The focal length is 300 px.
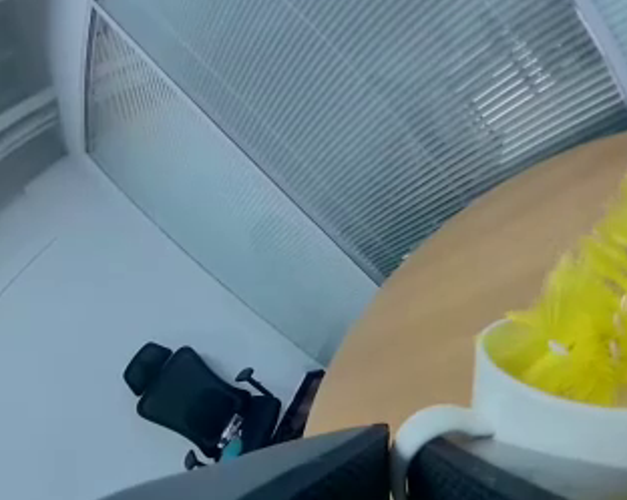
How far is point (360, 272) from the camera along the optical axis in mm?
1278

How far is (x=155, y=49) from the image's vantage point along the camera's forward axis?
1.096 m

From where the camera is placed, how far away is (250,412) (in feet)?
5.880

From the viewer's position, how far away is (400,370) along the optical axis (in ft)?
1.583

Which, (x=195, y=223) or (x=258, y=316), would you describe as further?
(x=258, y=316)

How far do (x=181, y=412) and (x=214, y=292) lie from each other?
31.69 inches

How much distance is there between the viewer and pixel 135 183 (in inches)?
71.55

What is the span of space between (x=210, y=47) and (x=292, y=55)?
0.339 metres

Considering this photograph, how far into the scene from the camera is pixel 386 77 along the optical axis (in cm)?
76.3

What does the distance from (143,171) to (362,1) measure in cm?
147.5

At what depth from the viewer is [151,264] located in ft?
6.631

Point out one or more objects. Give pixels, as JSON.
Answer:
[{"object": "white cup", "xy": [603, 410]}]

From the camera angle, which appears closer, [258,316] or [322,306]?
[322,306]

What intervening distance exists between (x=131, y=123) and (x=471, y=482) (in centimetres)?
184.8

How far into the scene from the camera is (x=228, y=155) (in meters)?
1.245

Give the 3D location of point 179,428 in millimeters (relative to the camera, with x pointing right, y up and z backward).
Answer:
(-869, -1060, -1684)

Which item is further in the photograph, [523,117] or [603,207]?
[523,117]

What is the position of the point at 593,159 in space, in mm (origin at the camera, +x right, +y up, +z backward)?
(563, 211, -453)
